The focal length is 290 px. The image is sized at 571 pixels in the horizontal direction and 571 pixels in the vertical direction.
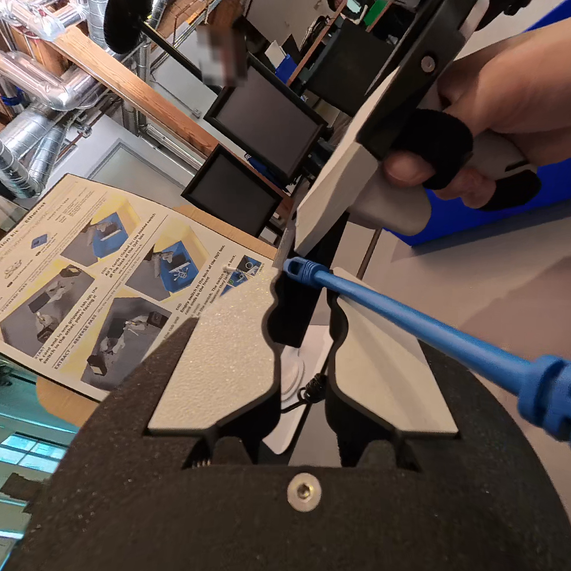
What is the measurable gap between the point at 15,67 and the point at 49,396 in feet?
11.257

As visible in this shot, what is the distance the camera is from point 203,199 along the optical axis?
3.613 ft

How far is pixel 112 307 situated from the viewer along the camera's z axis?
1.413 feet

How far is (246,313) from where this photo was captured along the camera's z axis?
3.87 inches

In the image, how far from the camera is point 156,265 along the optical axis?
0.456 meters

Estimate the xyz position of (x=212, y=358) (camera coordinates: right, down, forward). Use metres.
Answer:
(-0.020, 0.020, 0.081)

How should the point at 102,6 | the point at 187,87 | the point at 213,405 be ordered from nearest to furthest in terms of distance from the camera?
the point at 213,405 < the point at 102,6 < the point at 187,87

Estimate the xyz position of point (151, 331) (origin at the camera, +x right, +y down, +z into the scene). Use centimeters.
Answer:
(-18.7, 6.5, 42.7)

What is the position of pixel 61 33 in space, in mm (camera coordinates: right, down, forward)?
(-1660, -1889, 2348)

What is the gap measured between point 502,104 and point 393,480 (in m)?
0.153

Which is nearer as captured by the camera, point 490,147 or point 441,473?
point 441,473

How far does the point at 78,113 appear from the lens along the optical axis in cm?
332.0

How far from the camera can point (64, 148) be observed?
358.0 centimetres

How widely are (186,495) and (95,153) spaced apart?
460.5 cm

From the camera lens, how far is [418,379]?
7.2 cm

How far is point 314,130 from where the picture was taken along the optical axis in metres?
0.966

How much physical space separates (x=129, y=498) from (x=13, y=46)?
13.989ft

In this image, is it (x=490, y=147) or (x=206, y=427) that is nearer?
(x=206, y=427)

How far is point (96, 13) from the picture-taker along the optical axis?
2.681 m

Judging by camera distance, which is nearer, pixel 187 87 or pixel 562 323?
pixel 562 323

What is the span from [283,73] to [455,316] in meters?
2.432

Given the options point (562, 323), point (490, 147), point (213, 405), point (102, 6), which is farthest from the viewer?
point (102, 6)

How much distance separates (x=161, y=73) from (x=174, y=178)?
197.9cm
